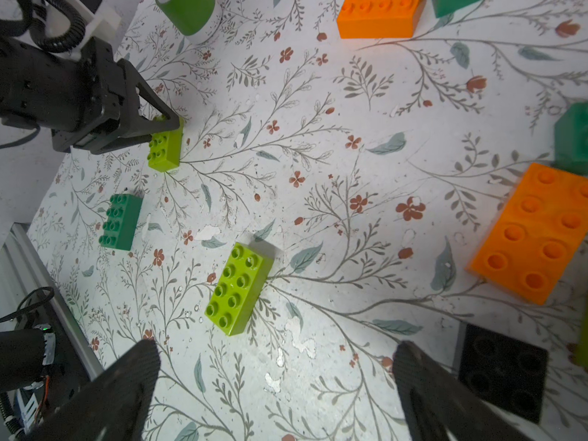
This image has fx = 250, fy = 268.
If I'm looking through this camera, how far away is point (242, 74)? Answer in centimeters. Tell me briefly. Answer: Looks like 28.3 centimetres.
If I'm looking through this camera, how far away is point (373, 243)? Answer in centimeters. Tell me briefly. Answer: Looks like 18.6 centimetres.
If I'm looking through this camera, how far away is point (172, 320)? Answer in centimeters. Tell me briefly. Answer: Looks like 24.4 centimetres.
